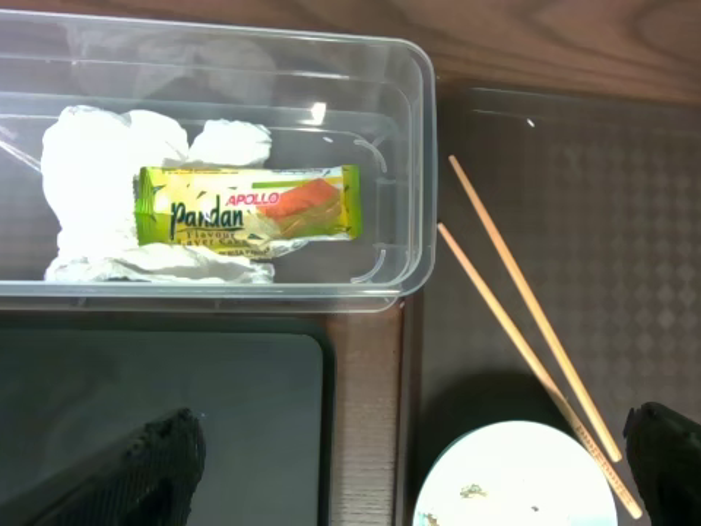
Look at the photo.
How far laterally do the gripper fingers have to travel to be aligned with the white bowl seen at (516, 475)?
A: right by 0.068 metres
B: left by 0.068 metres
A
How far forward is the white bowl seen at (516, 475), measured from the fingertips along where the gripper points?
A: 0.275 metres
B: 0.141 metres
B
